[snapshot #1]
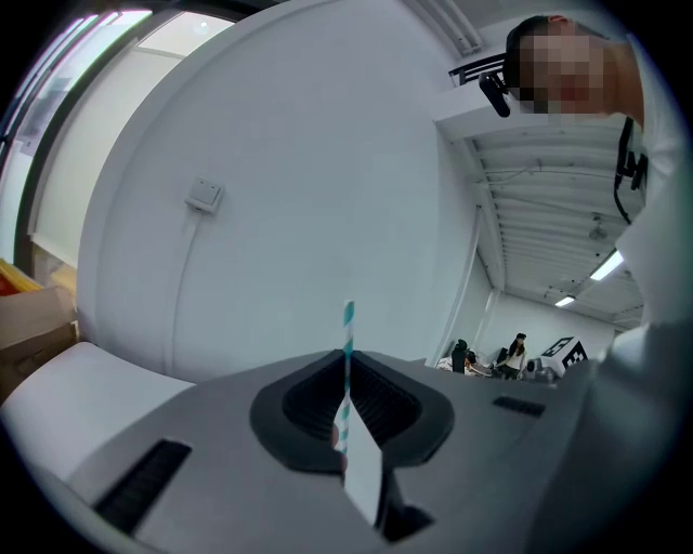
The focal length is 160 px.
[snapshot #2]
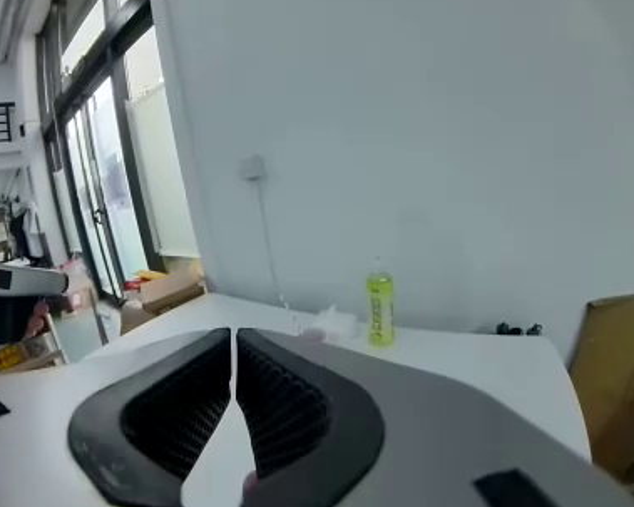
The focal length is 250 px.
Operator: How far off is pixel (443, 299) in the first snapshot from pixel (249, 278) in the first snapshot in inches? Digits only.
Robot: 55.5
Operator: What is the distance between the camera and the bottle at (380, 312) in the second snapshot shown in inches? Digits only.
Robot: 24.0
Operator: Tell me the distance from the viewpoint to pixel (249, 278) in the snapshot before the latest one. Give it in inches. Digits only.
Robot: 17.3
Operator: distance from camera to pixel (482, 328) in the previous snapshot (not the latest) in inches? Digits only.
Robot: 164.6
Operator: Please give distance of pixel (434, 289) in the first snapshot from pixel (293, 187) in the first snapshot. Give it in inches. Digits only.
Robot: 44.1
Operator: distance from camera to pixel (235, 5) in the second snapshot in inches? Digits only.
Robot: 24.2
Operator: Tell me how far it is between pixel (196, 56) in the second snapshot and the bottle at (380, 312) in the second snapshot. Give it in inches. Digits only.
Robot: 42.8
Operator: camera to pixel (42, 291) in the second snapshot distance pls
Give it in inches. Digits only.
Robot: 6.2
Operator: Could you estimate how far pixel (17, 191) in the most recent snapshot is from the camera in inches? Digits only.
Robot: 92.5
